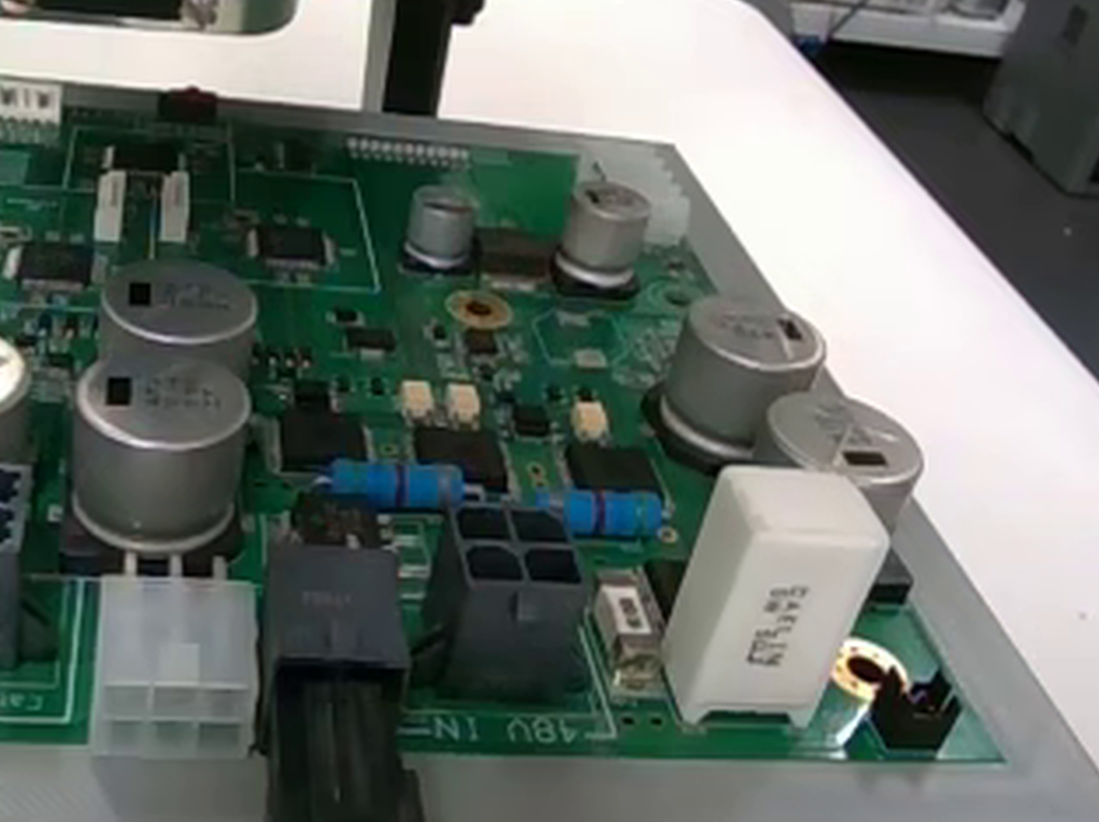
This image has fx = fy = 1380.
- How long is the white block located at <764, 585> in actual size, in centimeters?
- 2.5 centimeters
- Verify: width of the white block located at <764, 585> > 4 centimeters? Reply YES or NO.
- NO
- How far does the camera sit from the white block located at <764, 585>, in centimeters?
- 12.3 centimeters
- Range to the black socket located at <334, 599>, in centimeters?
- 12.2 centimeters
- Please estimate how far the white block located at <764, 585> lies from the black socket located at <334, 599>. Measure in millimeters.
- 39 millimeters
